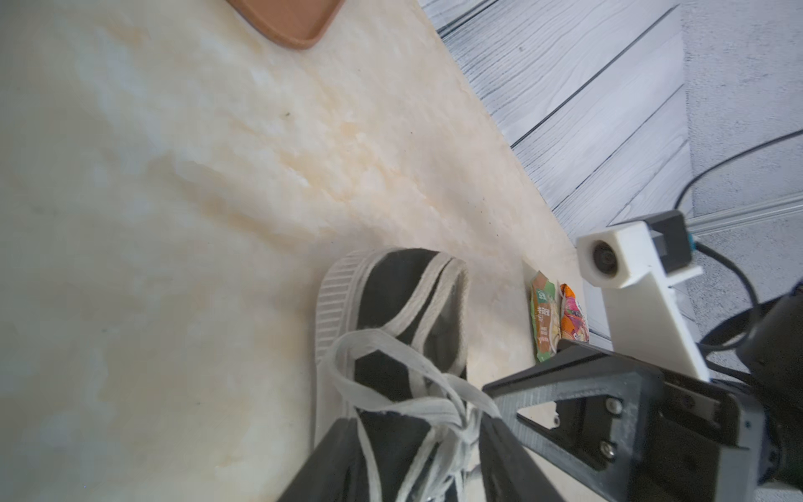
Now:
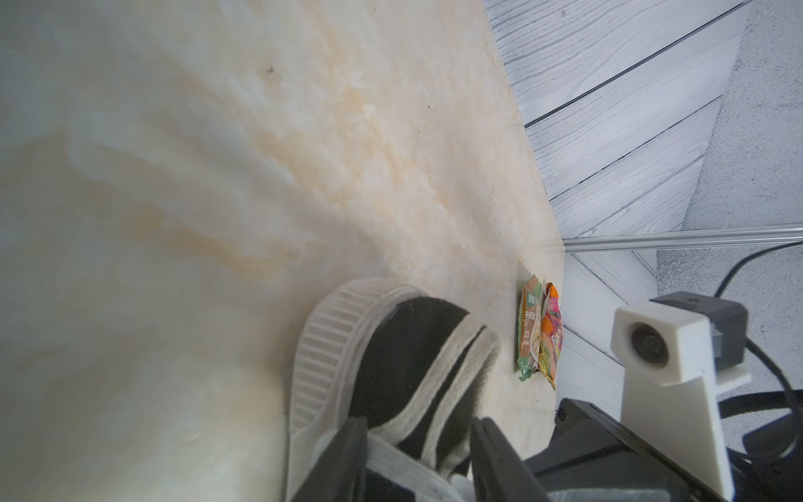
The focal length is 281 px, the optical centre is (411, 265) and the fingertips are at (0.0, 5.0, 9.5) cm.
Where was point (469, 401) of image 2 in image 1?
[452, 319]
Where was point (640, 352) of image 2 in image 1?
[601, 268]
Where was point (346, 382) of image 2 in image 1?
[353, 306]
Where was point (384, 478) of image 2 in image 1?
[383, 353]
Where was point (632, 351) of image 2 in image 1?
[596, 269]
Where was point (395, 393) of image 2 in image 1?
[389, 309]
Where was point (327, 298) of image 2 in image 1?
[336, 262]
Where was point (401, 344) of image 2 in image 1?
[390, 274]
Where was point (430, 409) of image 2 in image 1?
[416, 318]
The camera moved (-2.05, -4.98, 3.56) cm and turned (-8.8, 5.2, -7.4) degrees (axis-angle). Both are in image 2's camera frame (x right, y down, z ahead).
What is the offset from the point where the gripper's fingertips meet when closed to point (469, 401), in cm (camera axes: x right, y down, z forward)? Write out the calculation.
In image 1: (452, 319)
Lens distortion: small
Corrected for the turn = (452, 319) rotated by (8.8, -5.2, 7.4) degrees = (421, 278)
Shift in y = 278 − 401 = -123 px
Pixels from centre = 278 − 265 = 13 px
Depth = (focal length × move down − pixels from centre × move ahead) ÷ shift = (281 × (-4.98) − 13 × 3.56) ÷ (-123) = (-1399.38 − 46.28) ÷ (-123) = -1445.66 ÷ (-123) = 11.8 cm
Right of the camera ≈ 2.4 cm
Down from the camera ≈ 5.3 cm
From the fingertips = (right, down, depth) − fingertips = (2.4, 5.3, 11.8) − (0.0, 5.0, 9.5) = (2.4, 0.3, 2.3) cm
Between the fingers? no
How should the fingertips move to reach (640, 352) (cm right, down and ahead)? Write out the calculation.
In image 1: (601, 268)
Lens distortion: small
Corrected for the turn = (601, 268) rotated by (8.8, -5.2, 7.4) degrees = (567, 247)
Shift in y = 247 − 352 = -105 px
Pixels from centre = 247 − 265 = -18 px
Depth = (focal length × move down − pixels from centre × move ahead) ÷ shift = (281 × (-4.98) − (-18) × 3.56) ÷ (-105) = (-1399.38 − (-64.08)) ÷ (-105) = -1335.3 ÷ (-105) = 12.7 cm
Right of the camera ≈ 10.3 cm
Down from the camera ≈ 3.7 cm
From the fingertips = (right, down, depth) − fingertips = (10.3, 3.7, 12.7) − (0.0, 5.0, 9.5) = (10.3, -1.3, 3.2) cm
Between the fingers? no
